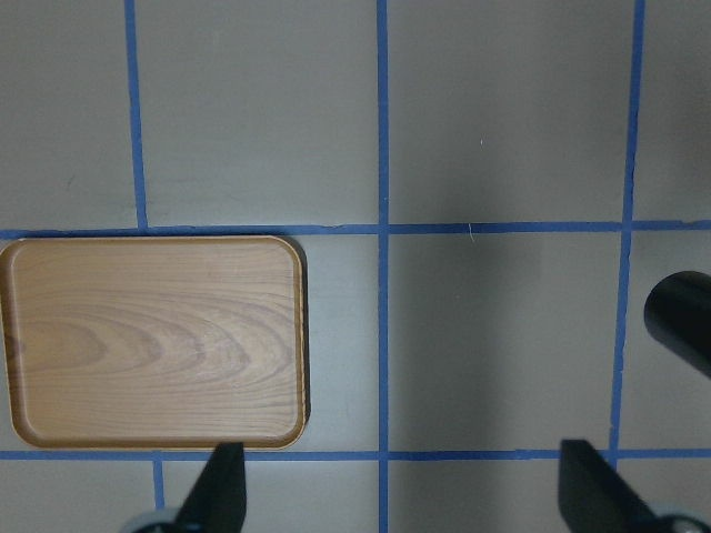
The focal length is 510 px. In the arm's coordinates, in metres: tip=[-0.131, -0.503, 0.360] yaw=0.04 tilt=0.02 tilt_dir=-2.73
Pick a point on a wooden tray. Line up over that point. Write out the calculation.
Wooden tray: pixel (147, 341)
Going straight down, the gripper lands at: (379, 283)
Gap right in the picture ≈ -0.242 m
Gap up in the picture ≈ -0.059 m
Picture right, in the arm's axes = (cos(yaw), sin(yaw)) = (cos(0.04), sin(0.04)) = (0.999, 0.040)
Picture up, in the arm's axes = (-sin(yaw), cos(yaw)) = (-0.040, 0.999)
Move = gap right × picture right + gap up × picture up = -0.242 × (0.999, 0.040) + (-0.059) × (-0.040, 0.999) = (-0.239, -0.069) m
New position = tip + move = (-0.131, -0.503) + (-0.239, -0.069) = (-0.370, -0.572) m
Distance to move = √((-0.239)² + (-0.069)²) = 0.249 m
Already lined up (within 0.02 m)? 0.249 ≥ 0.02, so no
